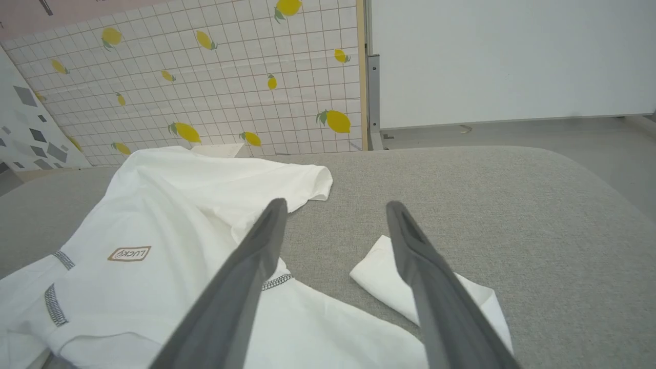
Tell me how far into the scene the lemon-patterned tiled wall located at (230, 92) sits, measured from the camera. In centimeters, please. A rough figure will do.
87cm or so.
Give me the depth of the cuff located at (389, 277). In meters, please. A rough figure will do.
The cuff located at (389, 277) sits about 0.22m away.
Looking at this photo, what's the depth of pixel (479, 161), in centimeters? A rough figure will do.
That's 36cm.
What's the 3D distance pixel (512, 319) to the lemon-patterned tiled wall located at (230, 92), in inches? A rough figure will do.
Best guess: 37in.
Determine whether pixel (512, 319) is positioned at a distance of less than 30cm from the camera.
Yes.
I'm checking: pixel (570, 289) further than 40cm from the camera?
No.
